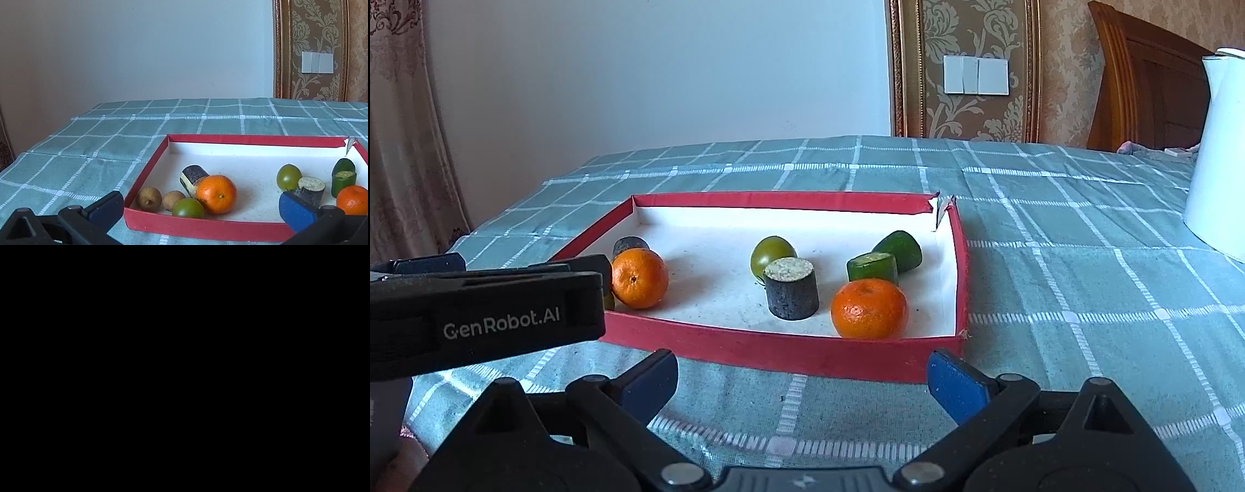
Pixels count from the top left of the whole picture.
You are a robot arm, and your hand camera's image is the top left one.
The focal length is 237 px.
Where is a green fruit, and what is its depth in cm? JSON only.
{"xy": [188, 208], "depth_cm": 22.6}
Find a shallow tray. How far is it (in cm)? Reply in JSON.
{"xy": [202, 228], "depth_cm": 21.3}
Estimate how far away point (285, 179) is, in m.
0.275
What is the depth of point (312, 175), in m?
0.314
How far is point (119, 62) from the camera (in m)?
0.832
